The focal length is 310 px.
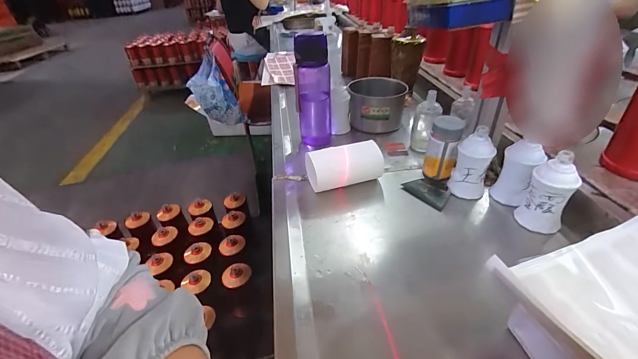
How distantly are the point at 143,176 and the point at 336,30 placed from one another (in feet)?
4.599

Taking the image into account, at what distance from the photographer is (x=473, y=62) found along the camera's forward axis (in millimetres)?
907

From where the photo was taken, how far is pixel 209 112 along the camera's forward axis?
4.259 feet

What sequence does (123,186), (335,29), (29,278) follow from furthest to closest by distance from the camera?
(123,186)
(335,29)
(29,278)

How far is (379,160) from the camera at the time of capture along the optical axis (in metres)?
0.581

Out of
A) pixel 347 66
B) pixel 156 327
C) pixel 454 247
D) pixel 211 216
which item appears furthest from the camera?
pixel 211 216

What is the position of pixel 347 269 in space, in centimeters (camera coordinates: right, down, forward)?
(3.8, 12.1, 41.4)

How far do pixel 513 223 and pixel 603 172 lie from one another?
20.6 centimetres

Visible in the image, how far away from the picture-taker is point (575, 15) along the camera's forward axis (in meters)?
0.385

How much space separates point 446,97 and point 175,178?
5.181 ft

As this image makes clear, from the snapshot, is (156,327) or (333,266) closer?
(156,327)

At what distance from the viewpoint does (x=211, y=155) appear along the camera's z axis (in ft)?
6.875

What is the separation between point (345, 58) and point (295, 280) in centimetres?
89.6

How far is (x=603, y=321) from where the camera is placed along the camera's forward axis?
292 mm

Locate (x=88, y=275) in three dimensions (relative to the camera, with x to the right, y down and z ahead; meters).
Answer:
(-0.174, 0.072, 0.234)

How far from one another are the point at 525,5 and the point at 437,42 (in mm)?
656

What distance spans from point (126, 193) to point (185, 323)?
1916 mm

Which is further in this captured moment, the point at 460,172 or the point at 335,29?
the point at 335,29

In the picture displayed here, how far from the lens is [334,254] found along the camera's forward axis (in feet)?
1.426

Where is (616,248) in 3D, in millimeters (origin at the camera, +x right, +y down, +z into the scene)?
(328, 77, 342)

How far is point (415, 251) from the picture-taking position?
0.507 m

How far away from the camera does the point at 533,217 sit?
0.468 meters

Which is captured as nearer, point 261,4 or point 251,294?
point 251,294
